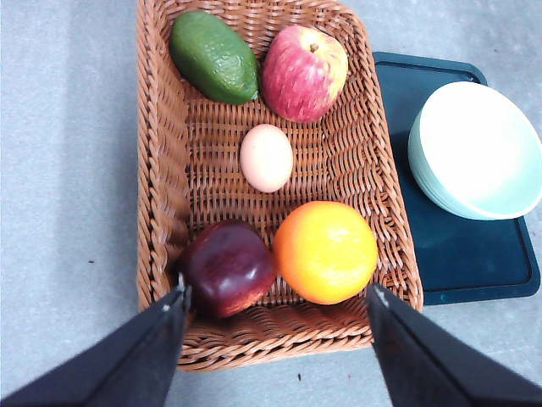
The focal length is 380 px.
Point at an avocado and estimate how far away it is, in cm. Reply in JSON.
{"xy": [213, 57], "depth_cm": 30.2}
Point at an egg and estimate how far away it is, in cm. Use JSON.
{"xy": [267, 158], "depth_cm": 30.4}
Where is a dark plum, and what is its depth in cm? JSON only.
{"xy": [227, 267], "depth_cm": 24.4}
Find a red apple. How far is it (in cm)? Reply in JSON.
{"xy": [304, 71], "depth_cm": 30.2}
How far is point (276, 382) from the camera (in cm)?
30.0
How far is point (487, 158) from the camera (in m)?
0.41
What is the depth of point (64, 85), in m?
0.33
